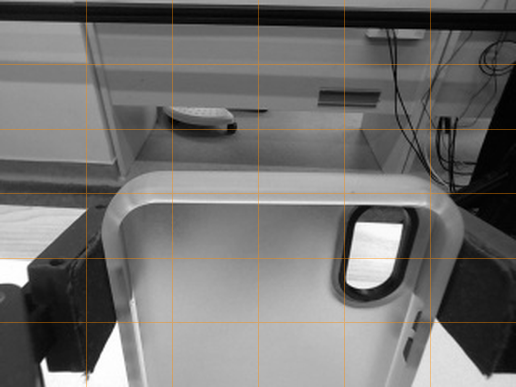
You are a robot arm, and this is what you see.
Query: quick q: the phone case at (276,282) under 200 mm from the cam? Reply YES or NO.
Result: YES.
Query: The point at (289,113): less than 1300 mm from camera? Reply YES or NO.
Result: NO.
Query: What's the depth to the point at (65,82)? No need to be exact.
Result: About 1239 mm.
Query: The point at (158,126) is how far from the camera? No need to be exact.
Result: About 1909 mm.
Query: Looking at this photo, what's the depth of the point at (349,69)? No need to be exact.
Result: About 1217 mm.
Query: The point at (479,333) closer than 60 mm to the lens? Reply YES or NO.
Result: NO.
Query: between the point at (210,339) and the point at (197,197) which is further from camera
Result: The point at (210,339).
